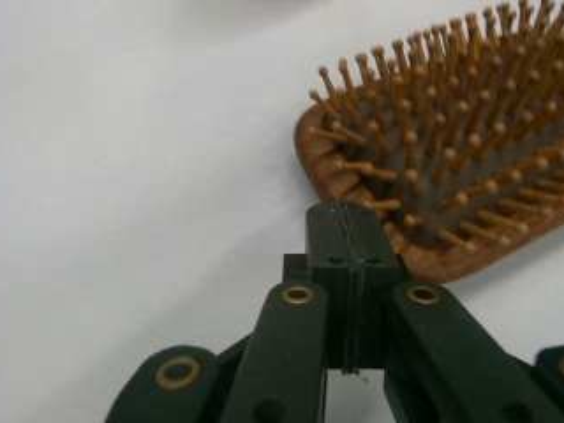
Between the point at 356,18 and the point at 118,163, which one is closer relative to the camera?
the point at 118,163

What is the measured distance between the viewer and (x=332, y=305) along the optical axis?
2.97 inches

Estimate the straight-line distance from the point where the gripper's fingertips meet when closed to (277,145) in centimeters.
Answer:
5.6

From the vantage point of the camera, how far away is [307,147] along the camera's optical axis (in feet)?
0.402

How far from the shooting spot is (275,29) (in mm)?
198

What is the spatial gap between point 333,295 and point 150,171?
10.2cm

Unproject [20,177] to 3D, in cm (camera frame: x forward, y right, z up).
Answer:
(15.4, -10.3, 1.4)

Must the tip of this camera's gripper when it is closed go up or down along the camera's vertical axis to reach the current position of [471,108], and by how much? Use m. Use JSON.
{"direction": "up", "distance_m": 0.038}

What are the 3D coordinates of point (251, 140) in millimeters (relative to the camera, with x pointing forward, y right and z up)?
(156, -12, 29)

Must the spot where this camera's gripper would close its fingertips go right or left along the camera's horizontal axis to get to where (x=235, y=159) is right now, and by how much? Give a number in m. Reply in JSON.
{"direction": "left", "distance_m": 0.033}

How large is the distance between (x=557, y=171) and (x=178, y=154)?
0.423 feet

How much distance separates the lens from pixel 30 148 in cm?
16.3

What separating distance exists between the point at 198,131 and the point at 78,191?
0.051 metres

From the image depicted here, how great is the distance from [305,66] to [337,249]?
0.125 m

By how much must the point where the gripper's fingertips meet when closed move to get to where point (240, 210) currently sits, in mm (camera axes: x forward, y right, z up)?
(25, -29, 8)

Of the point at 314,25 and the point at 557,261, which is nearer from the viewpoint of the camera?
the point at 557,261

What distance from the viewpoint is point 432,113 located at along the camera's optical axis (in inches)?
4.30

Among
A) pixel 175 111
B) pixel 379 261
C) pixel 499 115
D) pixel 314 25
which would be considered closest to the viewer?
pixel 379 261

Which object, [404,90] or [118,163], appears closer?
[404,90]

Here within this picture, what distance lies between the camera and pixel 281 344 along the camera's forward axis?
5.8 cm

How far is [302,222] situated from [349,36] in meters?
0.112

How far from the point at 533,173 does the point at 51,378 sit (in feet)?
0.479

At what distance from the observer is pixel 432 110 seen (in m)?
0.110

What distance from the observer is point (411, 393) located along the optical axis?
2.59 inches

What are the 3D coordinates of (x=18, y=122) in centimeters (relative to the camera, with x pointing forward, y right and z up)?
(17.2, -11.6, 3.9)

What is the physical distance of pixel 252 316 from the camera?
0.117m

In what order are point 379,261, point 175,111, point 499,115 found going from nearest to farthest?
point 379,261 < point 499,115 < point 175,111
